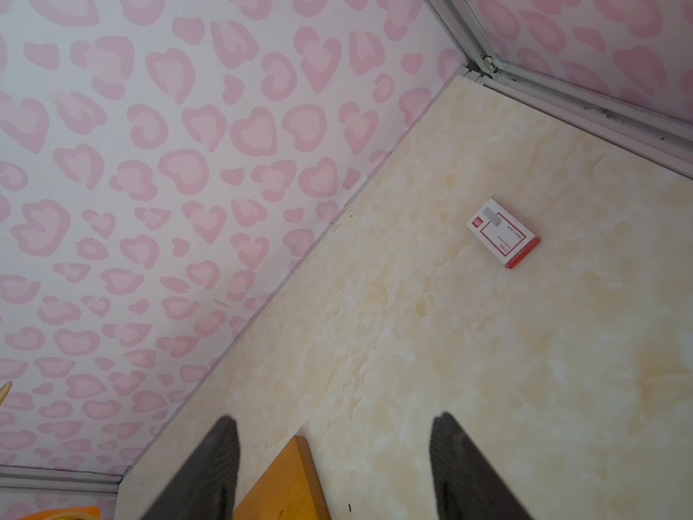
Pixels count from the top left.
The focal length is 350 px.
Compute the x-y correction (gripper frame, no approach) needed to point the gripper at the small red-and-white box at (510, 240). 18.1 centimeters right, 7.9 centimeters down
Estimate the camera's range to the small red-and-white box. ~35.8 centimeters
